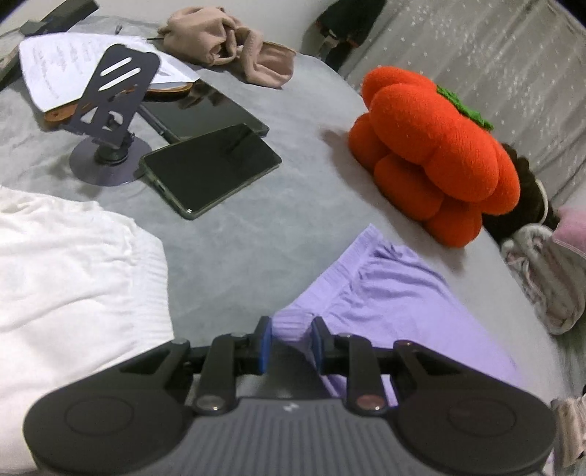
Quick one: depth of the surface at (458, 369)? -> 3 inches or so.
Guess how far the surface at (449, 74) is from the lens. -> It's about 65 inches away.
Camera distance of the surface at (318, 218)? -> Looks like 12 inches.
